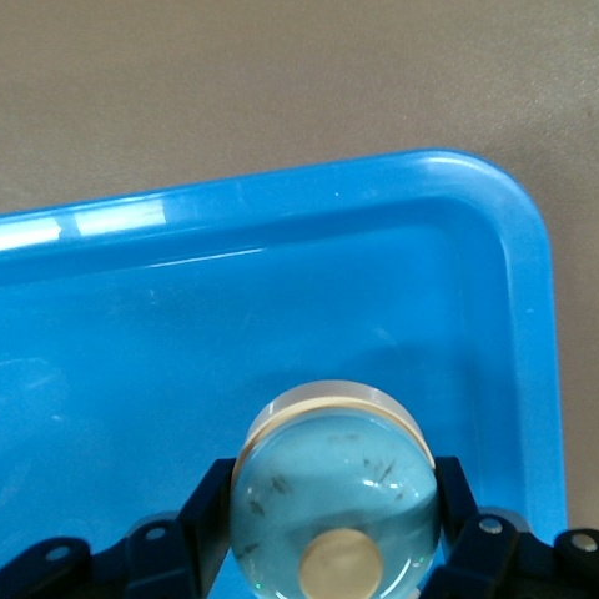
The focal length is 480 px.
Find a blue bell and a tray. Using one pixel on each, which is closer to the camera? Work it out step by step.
Blue bell: at (336, 506), depth ≈ 11.7 cm
Tray: at (533, 313), depth ≈ 15.2 cm
Comparison: 11.7 < 15.2
Closer: blue bell
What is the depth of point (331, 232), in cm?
16.8
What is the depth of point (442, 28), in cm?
16.2
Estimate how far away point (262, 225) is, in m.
0.148
